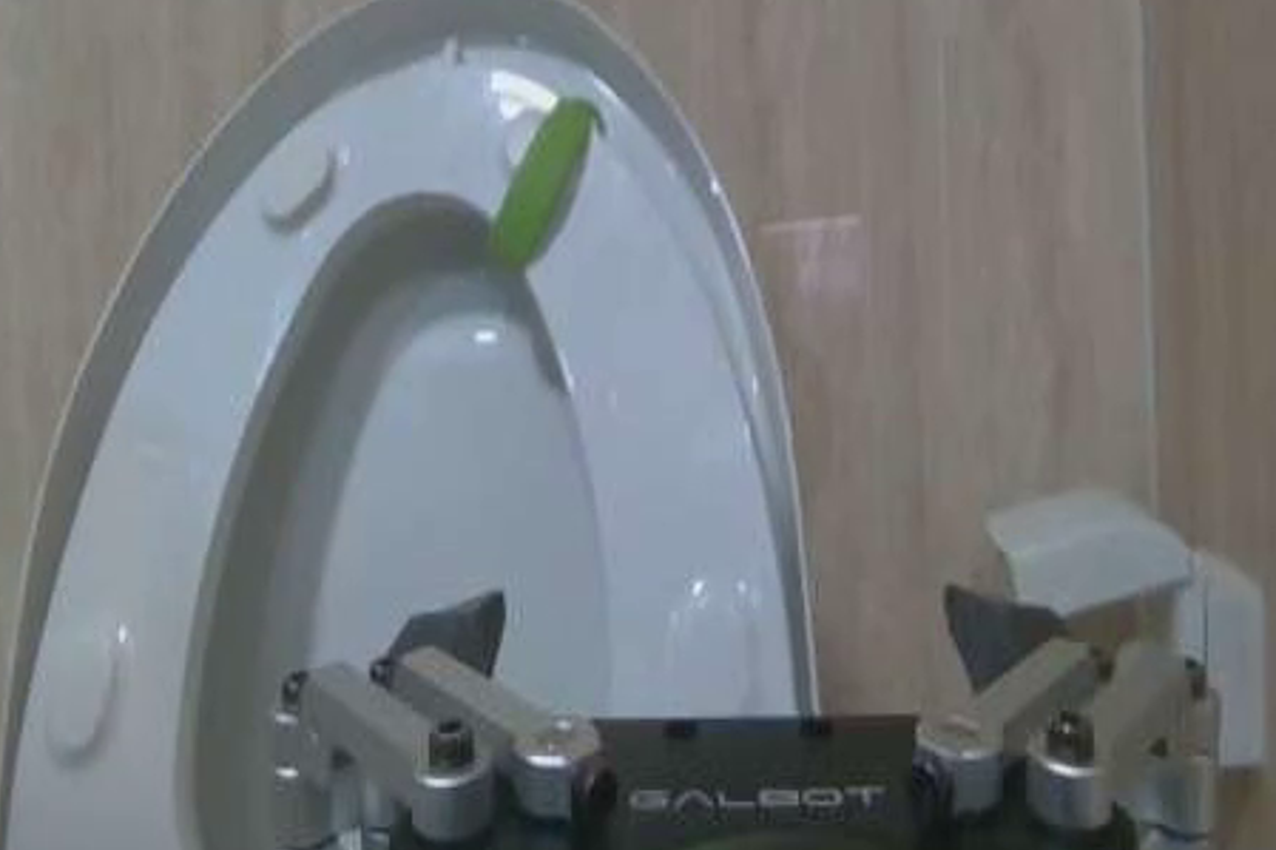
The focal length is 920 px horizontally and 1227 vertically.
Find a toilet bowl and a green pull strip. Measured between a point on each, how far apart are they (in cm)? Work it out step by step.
Toilet bowl: at (339, 425), depth ≈ 48.8 cm
Green pull strip: at (555, 154), depth ≈ 45.0 cm
Gap in the image plane ≈ 15.8 cm
Depth gap = 48.8 - 45.0 = 3.8 cm
Distance = sqrt(gap in the image plane^2 + depth gap^2) = sqrt(15.8^2 + 3.8^2) = 16.3 cm
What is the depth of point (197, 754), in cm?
42.3
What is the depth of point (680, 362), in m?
0.426
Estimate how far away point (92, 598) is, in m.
0.435
